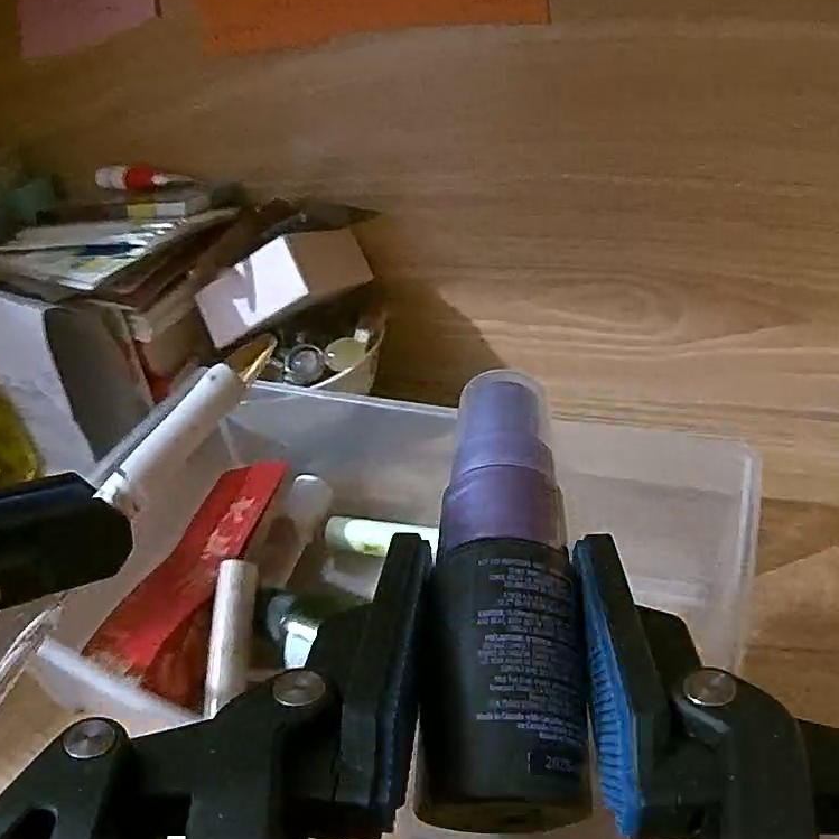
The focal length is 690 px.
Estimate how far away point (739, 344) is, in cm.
35.5
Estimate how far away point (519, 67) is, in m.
0.311
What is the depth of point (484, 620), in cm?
9.8
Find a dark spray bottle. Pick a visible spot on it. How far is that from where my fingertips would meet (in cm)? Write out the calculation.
Where the fingertips would meet: pixel (500, 579), depth: about 12.9 cm
Dark spray bottle: pixel (504, 668), depth: about 9.1 cm
Forward = object depth - fingertip depth = 9.1 - 12.9 = -3.8 cm
Right of the fingertips: about 0.0 cm
Down from the fingertips: about 0.3 cm
Distance = sqrt(forward^2 + right^2 + down^2) = sqrt((-3.8)^2 + 0.0^2 + 0.3^2) = 3.8 cm
